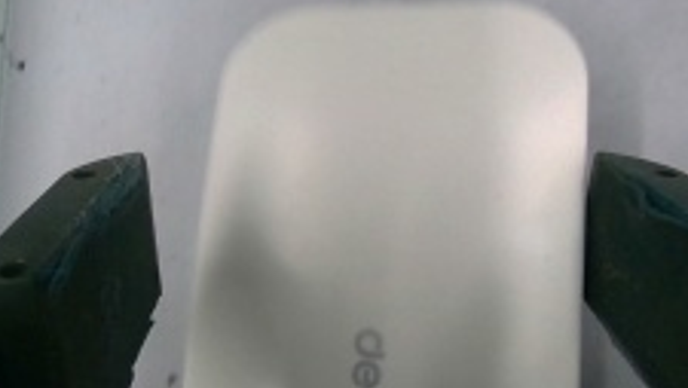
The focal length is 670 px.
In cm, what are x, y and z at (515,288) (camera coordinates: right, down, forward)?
(2.4, 1.3, 9.2)

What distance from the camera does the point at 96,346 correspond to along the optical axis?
0.260ft

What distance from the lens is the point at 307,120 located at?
4.21 inches

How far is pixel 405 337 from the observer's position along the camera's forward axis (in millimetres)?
93

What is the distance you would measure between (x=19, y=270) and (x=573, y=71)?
3.06 inches

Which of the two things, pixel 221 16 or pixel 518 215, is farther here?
pixel 221 16

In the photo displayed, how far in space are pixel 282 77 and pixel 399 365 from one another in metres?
0.053

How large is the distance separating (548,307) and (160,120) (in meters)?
0.096

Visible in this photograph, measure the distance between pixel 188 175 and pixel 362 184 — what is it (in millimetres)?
59

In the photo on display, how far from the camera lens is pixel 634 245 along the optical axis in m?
0.088

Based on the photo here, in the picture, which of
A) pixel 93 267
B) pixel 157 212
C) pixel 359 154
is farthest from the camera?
pixel 157 212

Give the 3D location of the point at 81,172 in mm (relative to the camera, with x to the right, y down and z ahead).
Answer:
(-38, -3, 96)

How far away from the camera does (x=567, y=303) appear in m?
0.091

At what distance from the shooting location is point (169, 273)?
0.144 m

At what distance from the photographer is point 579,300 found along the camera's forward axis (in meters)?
0.092

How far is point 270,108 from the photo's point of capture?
0.111 meters

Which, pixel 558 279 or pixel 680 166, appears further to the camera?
pixel 680 166

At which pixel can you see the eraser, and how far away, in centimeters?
(380, 334), 9.4 centimeters
